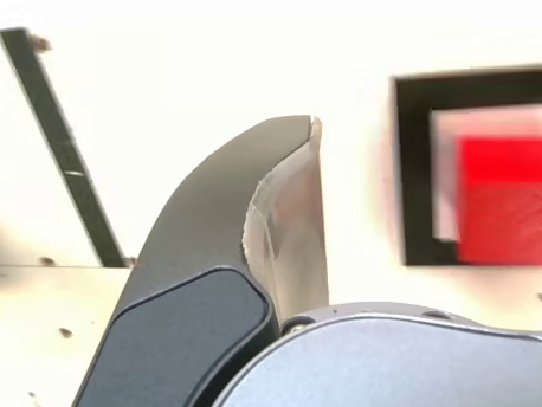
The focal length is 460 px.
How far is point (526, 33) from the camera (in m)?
0.186
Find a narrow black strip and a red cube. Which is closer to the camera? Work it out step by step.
Narrow black strip: pixel (30, 73), depth: about 23.6 cm
Red cube: pixel (516, 189), depth: about 17.4 cm
Comparison: 17.4 < 23.6
Answer: red cube
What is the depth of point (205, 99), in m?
0.226
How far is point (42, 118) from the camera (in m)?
0.248
